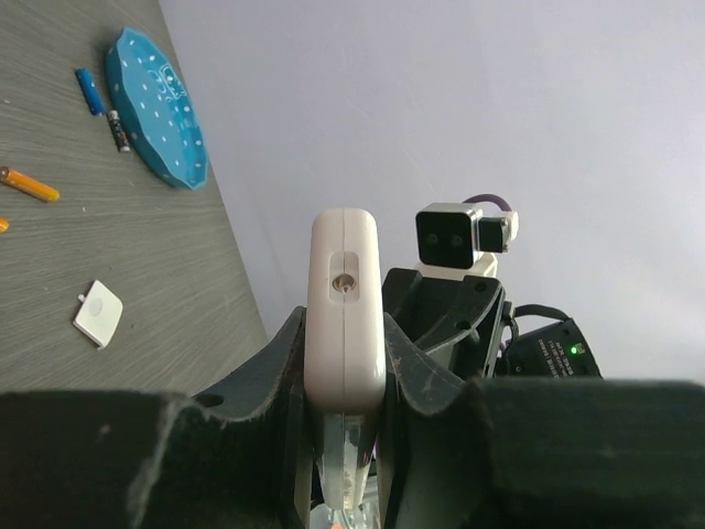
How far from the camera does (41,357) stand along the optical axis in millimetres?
275

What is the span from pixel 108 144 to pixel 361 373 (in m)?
0.447

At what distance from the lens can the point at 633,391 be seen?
0.112ft

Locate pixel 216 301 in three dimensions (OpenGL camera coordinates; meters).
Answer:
(-0.184, -0.047, -0.581)

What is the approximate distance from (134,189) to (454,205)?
339 mm

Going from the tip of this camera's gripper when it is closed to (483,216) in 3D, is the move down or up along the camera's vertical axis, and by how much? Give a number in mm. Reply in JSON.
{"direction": "up", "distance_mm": 52}

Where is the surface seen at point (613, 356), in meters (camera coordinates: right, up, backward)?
(0.475, -0.164, -0.785)

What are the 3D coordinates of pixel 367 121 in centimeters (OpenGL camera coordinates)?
(2.4, 24.9, -74.1)

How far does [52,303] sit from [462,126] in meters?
0.652

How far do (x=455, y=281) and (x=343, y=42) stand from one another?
0.599 metres

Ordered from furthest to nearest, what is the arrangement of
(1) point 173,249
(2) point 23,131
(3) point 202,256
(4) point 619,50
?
(4) point 619,50 → (3) point 202,256 → (1) point 173,249 → (2) point 23,131

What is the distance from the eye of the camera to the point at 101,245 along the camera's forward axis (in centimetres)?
37.1

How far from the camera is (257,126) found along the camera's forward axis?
29.28 inches

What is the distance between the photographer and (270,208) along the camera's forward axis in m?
0.759

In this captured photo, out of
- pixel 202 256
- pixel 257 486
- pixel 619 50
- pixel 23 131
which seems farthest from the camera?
pixel 619 50

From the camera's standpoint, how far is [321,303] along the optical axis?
9.0cm

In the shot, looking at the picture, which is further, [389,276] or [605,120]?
[605,120]

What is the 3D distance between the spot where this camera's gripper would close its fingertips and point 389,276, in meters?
0.140

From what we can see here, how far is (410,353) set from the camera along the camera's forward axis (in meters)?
0.106

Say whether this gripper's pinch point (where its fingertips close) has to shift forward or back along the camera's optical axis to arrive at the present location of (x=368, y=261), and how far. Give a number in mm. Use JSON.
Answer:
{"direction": "back", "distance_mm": 53}

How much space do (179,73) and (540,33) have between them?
0.603 m

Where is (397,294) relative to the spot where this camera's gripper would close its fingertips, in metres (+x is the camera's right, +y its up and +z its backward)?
(0.031, 0.001, -0.122)

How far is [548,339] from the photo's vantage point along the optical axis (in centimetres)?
30.4

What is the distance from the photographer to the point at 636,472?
30mm

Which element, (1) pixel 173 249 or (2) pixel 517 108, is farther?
(2) pixel 517 108

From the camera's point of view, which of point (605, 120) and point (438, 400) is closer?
point (438, 400)

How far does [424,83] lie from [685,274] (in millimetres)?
575
